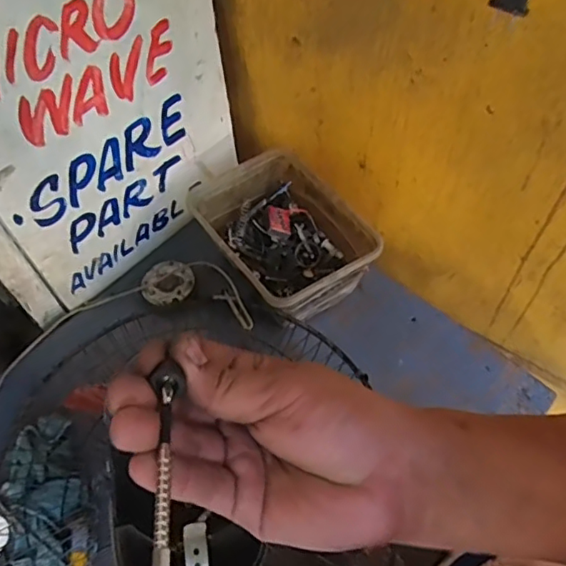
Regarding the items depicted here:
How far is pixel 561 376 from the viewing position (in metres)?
1.040

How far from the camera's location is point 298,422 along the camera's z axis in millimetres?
250

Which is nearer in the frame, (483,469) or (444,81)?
(483,469)

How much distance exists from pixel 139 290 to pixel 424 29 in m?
0.579

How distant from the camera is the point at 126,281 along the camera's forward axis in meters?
1.017

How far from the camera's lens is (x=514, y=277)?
0.920 metres

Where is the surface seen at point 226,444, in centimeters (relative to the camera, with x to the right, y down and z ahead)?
(-2.8, 7.9, 27.7)

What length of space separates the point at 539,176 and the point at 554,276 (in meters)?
0.194

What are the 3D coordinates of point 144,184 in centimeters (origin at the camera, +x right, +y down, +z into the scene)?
(-22.5, -16.1, 92.0)

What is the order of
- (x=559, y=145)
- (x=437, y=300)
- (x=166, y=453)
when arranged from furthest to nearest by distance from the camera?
(x=437, y=300), (x=559, y=145), (x=166, y=453)

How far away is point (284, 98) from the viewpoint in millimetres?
927

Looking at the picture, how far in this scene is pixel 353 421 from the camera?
256mm

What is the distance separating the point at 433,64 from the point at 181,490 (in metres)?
0.637

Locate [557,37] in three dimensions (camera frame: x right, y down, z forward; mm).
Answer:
(293, -262, 602)

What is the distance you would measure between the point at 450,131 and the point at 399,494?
2.039 feet

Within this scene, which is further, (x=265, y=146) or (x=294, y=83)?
(x=265, y=146)

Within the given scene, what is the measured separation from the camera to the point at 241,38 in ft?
2.910

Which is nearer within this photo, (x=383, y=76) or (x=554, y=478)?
(x=554, y=478)

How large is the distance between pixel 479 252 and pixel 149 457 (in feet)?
2.604

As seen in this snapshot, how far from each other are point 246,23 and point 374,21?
0.227 metres

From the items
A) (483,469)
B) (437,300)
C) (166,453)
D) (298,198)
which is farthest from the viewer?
(437,300)

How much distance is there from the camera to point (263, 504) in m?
0.263

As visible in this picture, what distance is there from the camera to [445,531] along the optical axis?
26.7 cm
